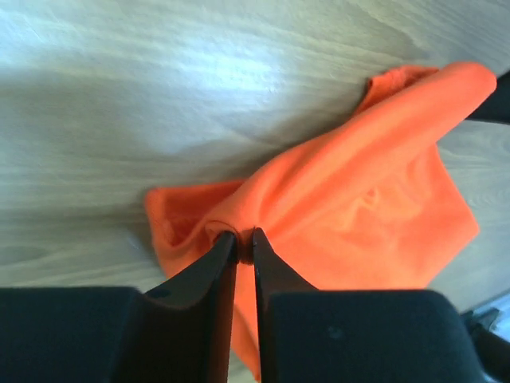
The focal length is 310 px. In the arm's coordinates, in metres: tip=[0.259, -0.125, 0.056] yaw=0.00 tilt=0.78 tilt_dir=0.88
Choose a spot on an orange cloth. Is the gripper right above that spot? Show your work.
Orange cloth: at (360, 207)
Where the gripper would land: (243, 234)
Error right in the image: about 0.103 m
Error up in the image: about -0.011 m (measured parallel to the ground, though from here the point appears above the landing spot)
Image right, in the arm's axes = (cos(yaw), sin(yaw)) = (cos(0.00), sin(0.00)) = (1.000, 0.000)
Image up, in the arm's axes = (-sin(yaw), cos(yaw)) = (0.000, 1.000)
Move = error right * image right + error up * image up = 0.103 * (1.000, 0.000) + (-0.011) * (0.000, 1.000) = (0.103, -0.011) m
Goal = tip + move = (0.259, -0.125) + (0.103, -0.011) = (0.362, -0.136) m
Distance to move = sqrt(0.103^2 + (-0.011)^2) = 0.104 m
Lined up (within 0.02 m)? 0.104 >= 0.02, so no
